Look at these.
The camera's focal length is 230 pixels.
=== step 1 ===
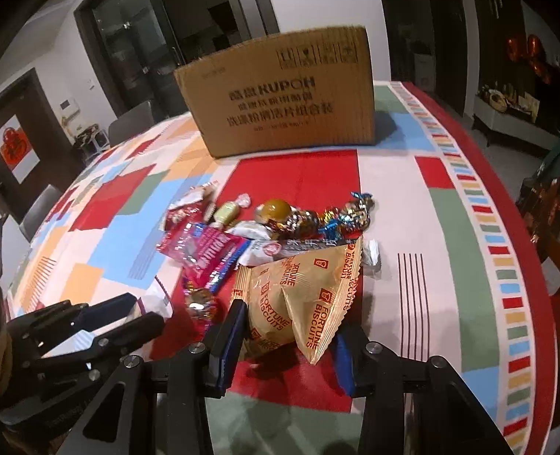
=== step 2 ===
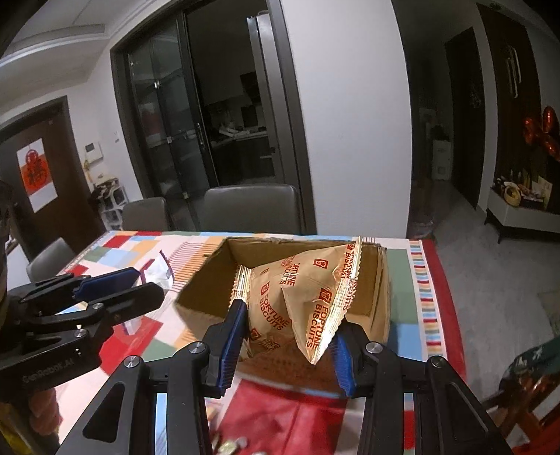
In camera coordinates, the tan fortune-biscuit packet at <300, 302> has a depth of 0.096m.
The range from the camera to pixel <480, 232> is 1.535m.
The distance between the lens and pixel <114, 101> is 1.417m.
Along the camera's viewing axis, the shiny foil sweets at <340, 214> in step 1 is 0.181m out.
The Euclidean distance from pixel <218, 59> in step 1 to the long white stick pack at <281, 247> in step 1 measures 0.224m.
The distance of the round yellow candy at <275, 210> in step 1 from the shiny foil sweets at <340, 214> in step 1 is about 0.056m.
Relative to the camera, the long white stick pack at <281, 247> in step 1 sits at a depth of 0.166m.
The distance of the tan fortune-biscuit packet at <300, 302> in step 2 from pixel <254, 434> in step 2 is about 0.262m.
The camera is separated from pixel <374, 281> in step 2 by 0.298m.
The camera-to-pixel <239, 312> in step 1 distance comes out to 0.106m.
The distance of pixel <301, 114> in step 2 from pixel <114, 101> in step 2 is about 1.731m.
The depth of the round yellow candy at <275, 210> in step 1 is 0.199m.
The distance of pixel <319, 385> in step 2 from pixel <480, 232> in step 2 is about 2.274m.
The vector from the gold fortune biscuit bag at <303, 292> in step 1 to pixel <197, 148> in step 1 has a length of 0.383m.
